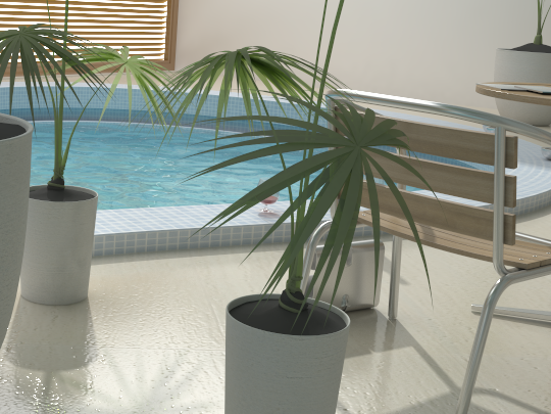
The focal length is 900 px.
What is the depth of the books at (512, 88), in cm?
274.3
